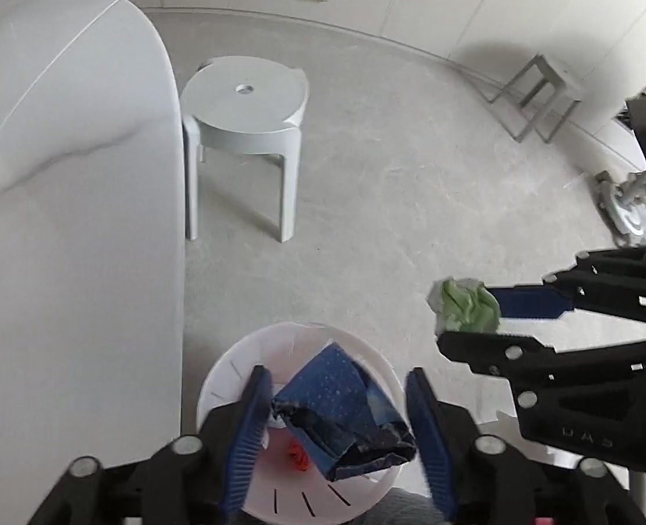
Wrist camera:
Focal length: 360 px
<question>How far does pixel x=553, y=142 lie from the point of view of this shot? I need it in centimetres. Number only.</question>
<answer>165.8</answer>
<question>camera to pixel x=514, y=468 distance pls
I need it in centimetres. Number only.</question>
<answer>6.1</answer>
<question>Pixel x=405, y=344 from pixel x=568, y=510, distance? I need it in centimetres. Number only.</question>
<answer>96.2</answer>
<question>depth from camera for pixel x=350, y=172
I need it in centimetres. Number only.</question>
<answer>119.9</answer>
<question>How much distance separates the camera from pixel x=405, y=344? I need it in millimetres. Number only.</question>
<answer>977</answer>
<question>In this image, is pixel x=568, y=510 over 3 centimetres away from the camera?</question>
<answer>Yes.</answer>
